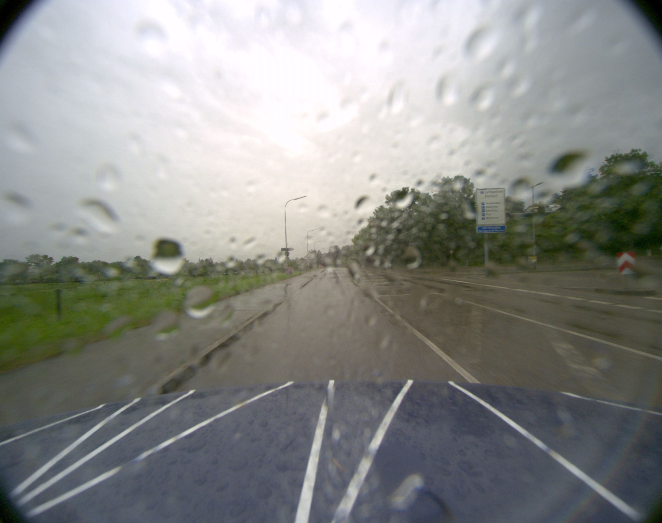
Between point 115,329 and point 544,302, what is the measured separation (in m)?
12.6

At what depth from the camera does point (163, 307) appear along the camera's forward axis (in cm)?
732

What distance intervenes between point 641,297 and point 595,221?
33.3 metres

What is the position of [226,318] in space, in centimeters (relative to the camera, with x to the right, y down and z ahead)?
(-318, 163, 696)

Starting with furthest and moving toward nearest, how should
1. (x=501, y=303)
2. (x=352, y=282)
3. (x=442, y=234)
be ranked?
(x=442, y=234), (x=352, y=282), (x=501, y=303)

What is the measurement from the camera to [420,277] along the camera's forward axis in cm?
2099

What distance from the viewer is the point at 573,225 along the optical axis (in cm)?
3448

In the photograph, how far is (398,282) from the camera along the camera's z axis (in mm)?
17457

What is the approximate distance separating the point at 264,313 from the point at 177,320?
2394 millimetres

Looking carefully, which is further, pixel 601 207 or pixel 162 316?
pixel 601 207

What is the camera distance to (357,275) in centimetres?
2844

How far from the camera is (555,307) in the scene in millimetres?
7159

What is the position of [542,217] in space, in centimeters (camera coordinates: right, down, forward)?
(4015, -893, 4435)

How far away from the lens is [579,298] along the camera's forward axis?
27.0 ft

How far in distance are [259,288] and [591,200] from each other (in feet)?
145

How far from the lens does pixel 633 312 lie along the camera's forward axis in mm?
6196

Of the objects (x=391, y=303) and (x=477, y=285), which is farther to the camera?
(x=477, y=285)

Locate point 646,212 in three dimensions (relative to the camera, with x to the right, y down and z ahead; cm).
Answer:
(3645, -594, 2702)

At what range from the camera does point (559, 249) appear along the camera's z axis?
111 feet

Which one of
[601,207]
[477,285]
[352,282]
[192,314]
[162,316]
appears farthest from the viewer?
[601,207]

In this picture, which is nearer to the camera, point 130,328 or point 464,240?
point 130,328

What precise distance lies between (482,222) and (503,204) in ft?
5.82

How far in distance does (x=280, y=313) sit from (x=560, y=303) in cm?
930
